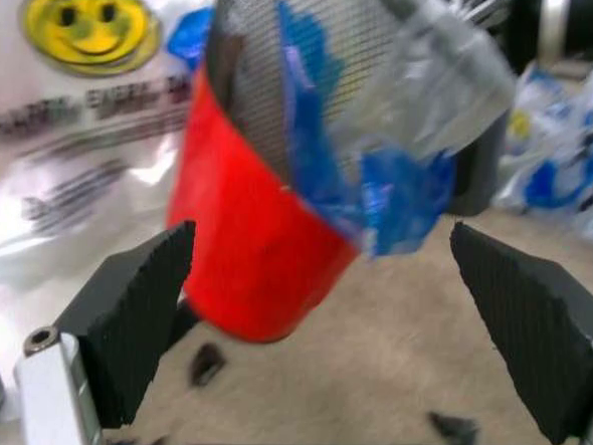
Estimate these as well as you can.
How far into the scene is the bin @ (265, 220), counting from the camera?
22.9 cm.
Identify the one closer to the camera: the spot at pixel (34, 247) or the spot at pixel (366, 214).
The spot at pixel (366, 214).
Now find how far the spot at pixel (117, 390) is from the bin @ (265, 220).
15.6 cm.
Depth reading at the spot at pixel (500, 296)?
9.9 cm.
